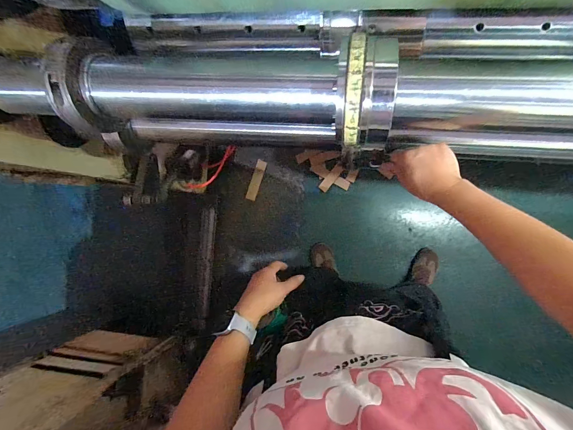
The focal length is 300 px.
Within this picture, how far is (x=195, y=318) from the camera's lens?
122.6cm

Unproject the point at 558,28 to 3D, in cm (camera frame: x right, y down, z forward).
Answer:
(43.3, -29.6, 45.4)

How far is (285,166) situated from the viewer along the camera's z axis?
130.3 cm

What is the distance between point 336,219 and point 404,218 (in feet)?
0.926

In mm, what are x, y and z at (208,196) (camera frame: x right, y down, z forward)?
(-313, -75, 1247)

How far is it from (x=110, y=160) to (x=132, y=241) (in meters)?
0.349

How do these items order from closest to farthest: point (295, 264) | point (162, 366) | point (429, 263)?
point (162, 366) < point (429, 263) < point (295, 264)

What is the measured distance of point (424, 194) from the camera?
41.6 cm

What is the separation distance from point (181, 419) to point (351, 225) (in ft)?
3.415

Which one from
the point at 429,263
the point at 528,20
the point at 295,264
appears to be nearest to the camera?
the point at 528,20

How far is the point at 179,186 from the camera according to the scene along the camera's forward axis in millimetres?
1094

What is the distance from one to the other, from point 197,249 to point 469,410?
3.753ft

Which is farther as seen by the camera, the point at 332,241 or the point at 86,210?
the point at 332,241

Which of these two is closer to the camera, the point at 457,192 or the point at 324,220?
the point at 457,192

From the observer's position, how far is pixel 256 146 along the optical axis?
49.86 inches

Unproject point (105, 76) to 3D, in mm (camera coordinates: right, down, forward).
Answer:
(-264, -204, 461)

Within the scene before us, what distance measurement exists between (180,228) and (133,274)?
0.740ft

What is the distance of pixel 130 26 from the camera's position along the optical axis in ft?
1.940

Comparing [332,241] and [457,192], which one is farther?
[332,241]

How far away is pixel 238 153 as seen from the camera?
4.131 ft

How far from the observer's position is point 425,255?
3.949 feet

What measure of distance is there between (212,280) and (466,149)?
1.048 m

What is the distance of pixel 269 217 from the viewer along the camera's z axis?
1.335 metres
